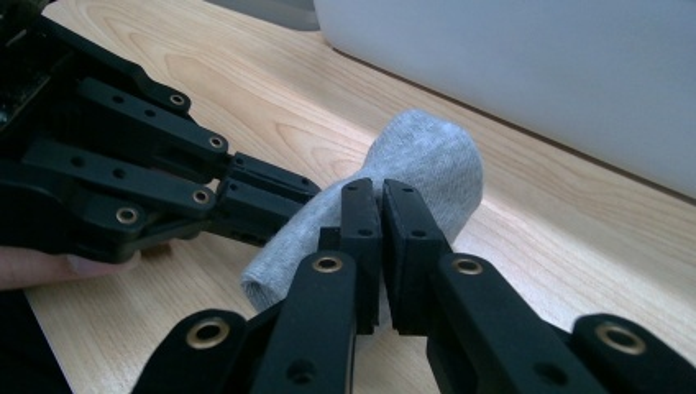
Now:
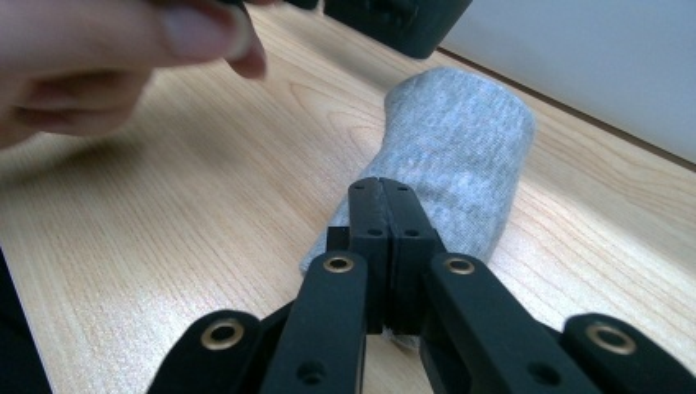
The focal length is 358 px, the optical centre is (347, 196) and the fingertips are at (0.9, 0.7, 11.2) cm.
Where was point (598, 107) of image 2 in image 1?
[547, 129]
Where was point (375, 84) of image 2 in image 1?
[352, 119]
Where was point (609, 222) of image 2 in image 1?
[563, 231]
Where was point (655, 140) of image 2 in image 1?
[599, 154]
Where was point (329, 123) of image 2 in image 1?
[313, 160]
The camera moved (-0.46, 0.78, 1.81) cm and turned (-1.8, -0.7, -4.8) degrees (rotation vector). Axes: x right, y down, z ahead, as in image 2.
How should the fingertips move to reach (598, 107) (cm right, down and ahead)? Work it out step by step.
In image 1: (547, 129)
Lens distortion: small
With the camera's turn undone = (547, 129) rotated by (1.8, 0.7, 4.8) degrees = (559, 134)
Disparity in x = 559 − 598 = -39 px
Pixels from centre = 559 − 347 = 212 px
Depth = (focal length × move right − pixels from centre × move ahead) ÷ disparity = (358 × (-0.46) − 212 × 1.81) ÷ (-39) = (-164.68 − 383.72) ÷ (-39) = -548.4 ÷ (-39) = 14.1 cm
Right of the camera = (x − centre x) × depth ÷ focal length = (598 − 347) × 14.1 ÷ 358 = 9.9 cm
Down from the camera = (y − centre y) × depth ÷ focal length = (107 − 196) × 14.1 ÷ 358 = -3.5 cm
Offset = (right, down, depth) − fingertips = (9.9, -3.5, 14.1) − (0.9, 0.7, 11.2) = (9.0, -4.2, 2.9) cm
Would the fingertips close on that exact spot? no
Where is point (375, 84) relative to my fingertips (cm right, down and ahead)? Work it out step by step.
In image 1: (352, 119)
Lens distortion: small
With the camera's turn undone = (352, 119) rotated by (1.8, 0.7, 4.8) degrees = (363, 108)
Disparity in y = 108 − 84 = 24 px
Pixels from centre = 108 − 196 = -88 px
Depth = (focal length × move down − pixels from centre × move ahead) ÷ disparity = (358 × 0.78 − (-88) × 1.81) ÷ 24 = (279.24 − (-159.28)) ÷ 24 = 438.52 ÷ 24 = 18.3 cm
Right of the camera = (x − centre x) × depth ÷ focal length = (375 − 347) × 18.3 ÷ 358 = 1.4 cm
Down from the camera = (y − centre y) × depth ÷ focal length = (84 − 196) × 18.3 ÷ 358 = -5.7 cm
Offset = (right, down, depth) − fingertips = (1.4, -5.7, 18.3) − (0.9, 0.7, 11.2) = (0.5, -6.4, 7.1) cm
Would the fingertips close on that exact spot? no
